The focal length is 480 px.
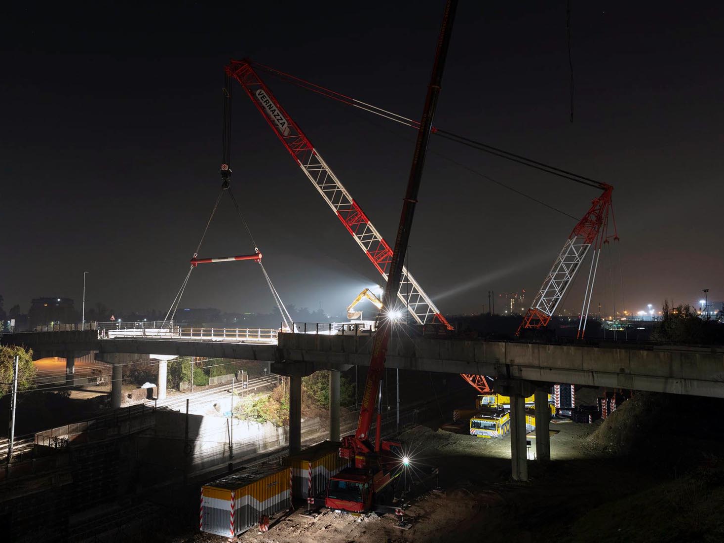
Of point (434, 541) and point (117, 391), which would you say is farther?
point (117, 391)

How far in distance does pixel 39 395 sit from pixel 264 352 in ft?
118

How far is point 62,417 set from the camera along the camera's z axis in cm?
5378

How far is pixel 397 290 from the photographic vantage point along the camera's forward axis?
28307mm

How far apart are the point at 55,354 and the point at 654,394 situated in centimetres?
6824

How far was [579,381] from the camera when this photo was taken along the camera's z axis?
85.9ft

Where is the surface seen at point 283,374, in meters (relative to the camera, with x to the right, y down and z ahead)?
(-6.38, 8.37, 38.66)

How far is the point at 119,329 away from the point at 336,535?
50621mm

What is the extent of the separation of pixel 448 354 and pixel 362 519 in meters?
10.9

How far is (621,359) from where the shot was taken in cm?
2461

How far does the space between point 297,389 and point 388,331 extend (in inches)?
526

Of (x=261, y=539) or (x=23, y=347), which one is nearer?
(x=261, y=539)

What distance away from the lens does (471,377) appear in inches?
2286

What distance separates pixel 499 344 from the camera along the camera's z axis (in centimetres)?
2843

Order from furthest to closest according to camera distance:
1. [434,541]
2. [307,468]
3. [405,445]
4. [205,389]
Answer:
[205,389] > [405,445] > [307,468] > [434,541]

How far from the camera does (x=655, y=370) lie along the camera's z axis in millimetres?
23754

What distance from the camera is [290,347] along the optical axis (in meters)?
38.0

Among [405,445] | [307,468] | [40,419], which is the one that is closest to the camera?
[307,468]

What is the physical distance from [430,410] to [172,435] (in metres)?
33.0

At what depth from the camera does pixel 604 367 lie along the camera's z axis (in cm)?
2504

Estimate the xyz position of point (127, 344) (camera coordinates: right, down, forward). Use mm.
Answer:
(-26286, 8151, 53130)

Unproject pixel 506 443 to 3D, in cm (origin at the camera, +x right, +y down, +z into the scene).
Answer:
(1286, 1526, 4237)

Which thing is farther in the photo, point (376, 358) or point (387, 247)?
point (387, 247)
